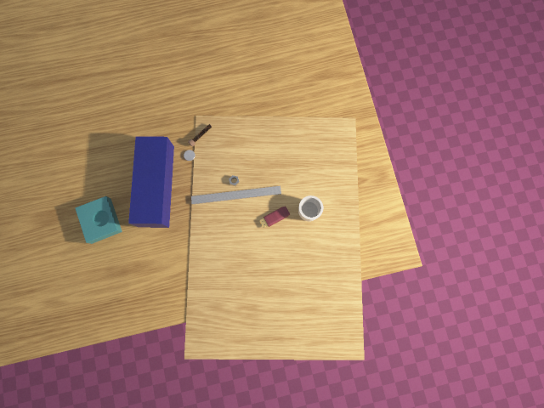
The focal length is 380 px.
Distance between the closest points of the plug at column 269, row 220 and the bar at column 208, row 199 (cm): 2
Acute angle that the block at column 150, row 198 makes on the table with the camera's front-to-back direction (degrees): 3
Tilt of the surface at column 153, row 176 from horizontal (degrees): 0
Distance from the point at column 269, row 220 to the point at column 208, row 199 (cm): 11
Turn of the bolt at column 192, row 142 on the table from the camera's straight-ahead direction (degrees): 42
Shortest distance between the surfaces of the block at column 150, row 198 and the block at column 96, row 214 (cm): 3
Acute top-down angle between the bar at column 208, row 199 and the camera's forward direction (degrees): 79
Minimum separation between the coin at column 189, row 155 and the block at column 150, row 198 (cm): 2
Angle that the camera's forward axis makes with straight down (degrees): 11
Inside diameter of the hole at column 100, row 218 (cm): 3
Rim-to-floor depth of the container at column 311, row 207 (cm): 3
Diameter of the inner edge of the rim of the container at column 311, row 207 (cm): 3
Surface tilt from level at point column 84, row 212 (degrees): 0
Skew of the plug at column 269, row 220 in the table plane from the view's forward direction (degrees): 58
